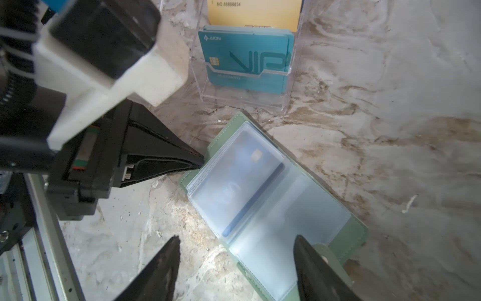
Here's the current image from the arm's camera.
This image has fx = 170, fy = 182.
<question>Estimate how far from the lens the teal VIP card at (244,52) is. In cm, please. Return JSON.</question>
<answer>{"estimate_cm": 16.3}</answer>
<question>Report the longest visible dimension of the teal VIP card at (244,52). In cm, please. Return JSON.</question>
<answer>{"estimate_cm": 8.9}</answer>
